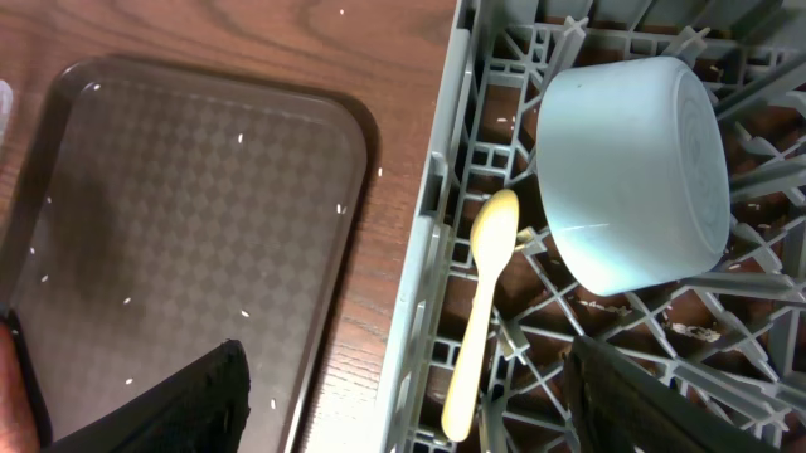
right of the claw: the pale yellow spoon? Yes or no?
Yes
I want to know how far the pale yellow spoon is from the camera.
Roughly 248 millimeters from the viewpoint.
